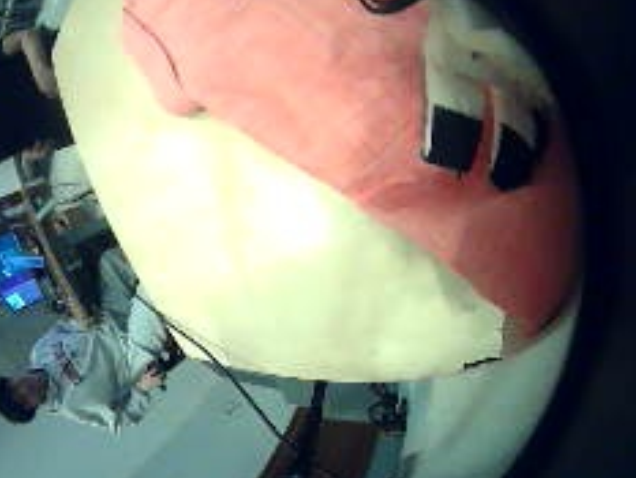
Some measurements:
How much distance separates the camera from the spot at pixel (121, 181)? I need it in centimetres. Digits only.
17.5
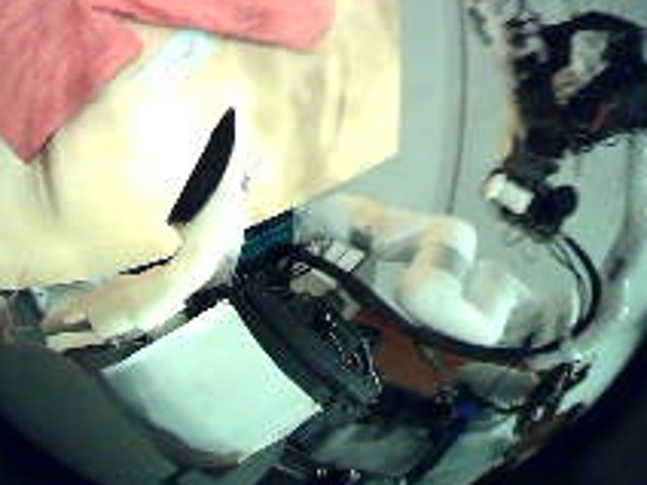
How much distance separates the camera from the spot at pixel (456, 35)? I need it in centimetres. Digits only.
63.5
